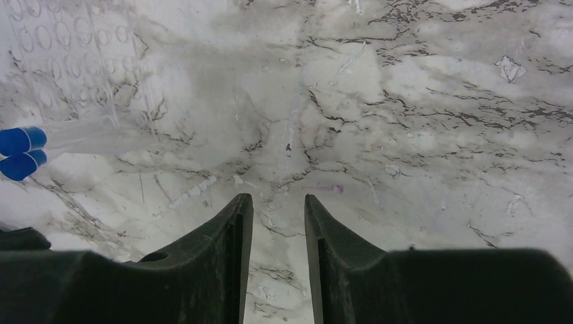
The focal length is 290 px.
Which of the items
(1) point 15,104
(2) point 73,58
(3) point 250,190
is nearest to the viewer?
(3) point 250,190

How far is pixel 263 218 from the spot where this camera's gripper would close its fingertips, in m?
0.06

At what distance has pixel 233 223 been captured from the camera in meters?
0.10

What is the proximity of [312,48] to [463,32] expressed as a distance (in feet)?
0.23

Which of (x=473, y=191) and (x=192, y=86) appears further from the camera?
(x=192, y=86)

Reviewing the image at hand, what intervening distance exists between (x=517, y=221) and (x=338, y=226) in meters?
0.11

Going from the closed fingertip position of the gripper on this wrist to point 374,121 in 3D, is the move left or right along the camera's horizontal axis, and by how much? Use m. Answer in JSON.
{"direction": "right", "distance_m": 0.051}

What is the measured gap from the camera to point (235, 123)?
189mm

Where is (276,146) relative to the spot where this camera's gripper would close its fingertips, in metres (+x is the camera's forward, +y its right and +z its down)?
(0.034, -0.002, -0.029)

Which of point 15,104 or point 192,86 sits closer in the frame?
point 192,86

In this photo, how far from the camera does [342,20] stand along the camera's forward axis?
14.6cm

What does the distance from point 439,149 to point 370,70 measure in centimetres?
5.3

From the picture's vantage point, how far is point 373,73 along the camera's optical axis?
0.15m

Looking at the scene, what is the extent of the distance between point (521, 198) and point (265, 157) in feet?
0.45

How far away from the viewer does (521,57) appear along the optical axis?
4.89 inches

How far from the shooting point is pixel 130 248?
0.28 m

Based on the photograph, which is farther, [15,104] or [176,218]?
[15,104]

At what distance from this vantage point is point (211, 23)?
173mm

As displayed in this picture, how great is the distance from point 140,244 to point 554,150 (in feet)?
0.99

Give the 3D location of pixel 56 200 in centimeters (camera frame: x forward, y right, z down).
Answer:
(30.3, -24.2, 3.9)

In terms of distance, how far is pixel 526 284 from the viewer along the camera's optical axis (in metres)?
0.03

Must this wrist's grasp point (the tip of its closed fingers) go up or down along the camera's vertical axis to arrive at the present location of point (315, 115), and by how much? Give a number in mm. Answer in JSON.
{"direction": "up", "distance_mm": 46}

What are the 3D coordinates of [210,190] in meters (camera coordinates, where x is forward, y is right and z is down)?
(0.215, -0.057, 0.019)

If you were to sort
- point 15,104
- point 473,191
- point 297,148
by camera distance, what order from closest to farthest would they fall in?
point 473,191
point 297,148
point 15,104

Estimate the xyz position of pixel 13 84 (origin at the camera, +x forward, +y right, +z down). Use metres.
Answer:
(0.266, -0.251, -0.073)

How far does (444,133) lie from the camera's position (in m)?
0.14

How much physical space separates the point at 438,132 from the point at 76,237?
357 millimetres
